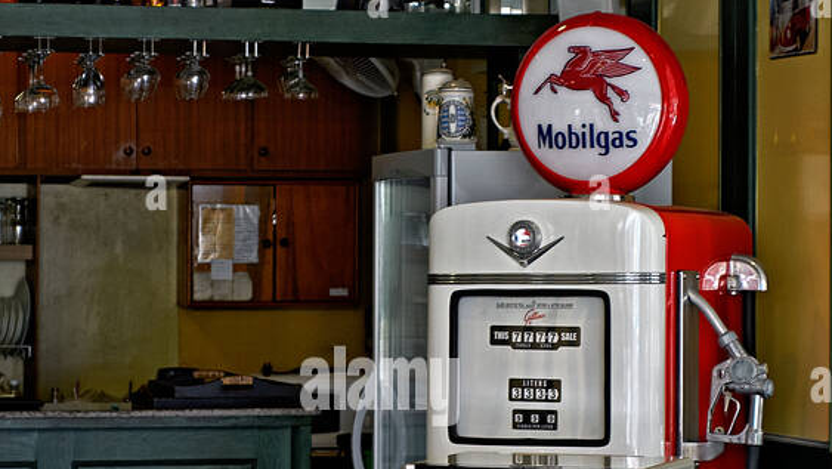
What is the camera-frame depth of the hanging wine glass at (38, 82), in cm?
629.7
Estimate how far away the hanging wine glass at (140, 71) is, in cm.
606.2
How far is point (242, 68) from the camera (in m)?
6.230
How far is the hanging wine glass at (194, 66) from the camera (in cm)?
605.5
